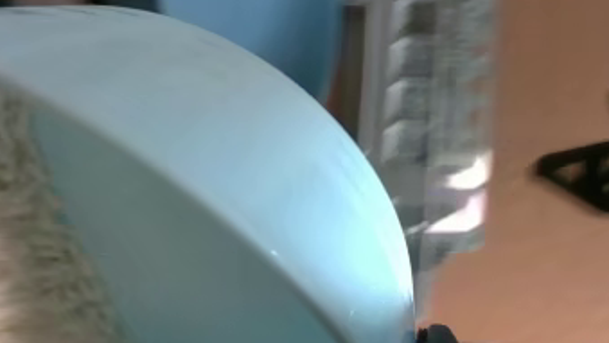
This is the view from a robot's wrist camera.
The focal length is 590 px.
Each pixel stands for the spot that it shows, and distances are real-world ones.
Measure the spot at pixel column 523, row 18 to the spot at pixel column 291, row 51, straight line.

74.3cm

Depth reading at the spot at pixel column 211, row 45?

10.5cm

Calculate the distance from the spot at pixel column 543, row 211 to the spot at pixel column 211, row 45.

101.5cm

